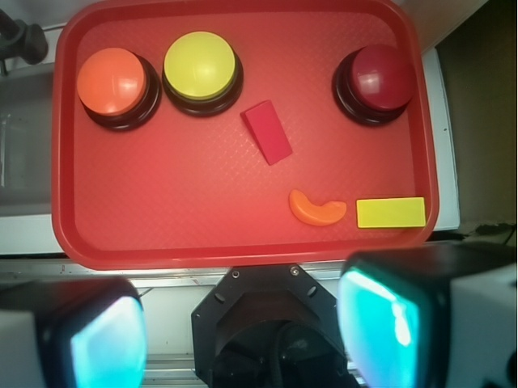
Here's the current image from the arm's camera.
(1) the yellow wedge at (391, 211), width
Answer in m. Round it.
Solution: Best guess: 0.03 metres.
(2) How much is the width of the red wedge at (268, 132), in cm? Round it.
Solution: About 3 centimetres, judging by the image.
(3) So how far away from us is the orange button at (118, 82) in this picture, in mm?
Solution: 256 millimetres or so.
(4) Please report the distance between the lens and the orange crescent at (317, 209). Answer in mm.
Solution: Maybe 281 millimetres.
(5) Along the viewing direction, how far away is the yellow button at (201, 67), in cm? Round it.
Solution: 26 centimetres.
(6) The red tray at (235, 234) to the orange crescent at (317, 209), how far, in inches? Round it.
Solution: The distance is about 4 inches.
